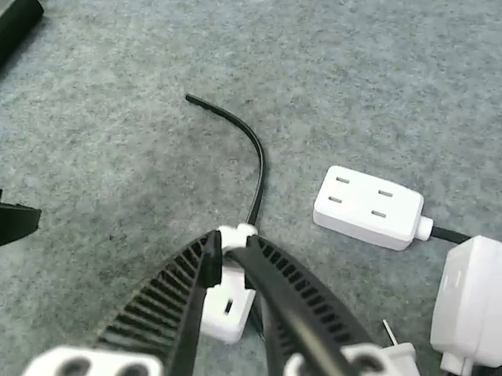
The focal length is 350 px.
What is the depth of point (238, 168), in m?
0.217
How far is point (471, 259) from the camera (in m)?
0.147
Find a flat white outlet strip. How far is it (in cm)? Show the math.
Pixel: (369, 207)
Opposite edges: (318, 192), (432, 229)
Apparent size = √((432 − 318)² + (229 − 192)²) = 120 px
Real size ≈ 5.7 cm
Distance from the camera = focal length × real size ÷ apparent size = 350 × 5.7 ÷ 120 = 16.6 cm
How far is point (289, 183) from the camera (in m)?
0.208
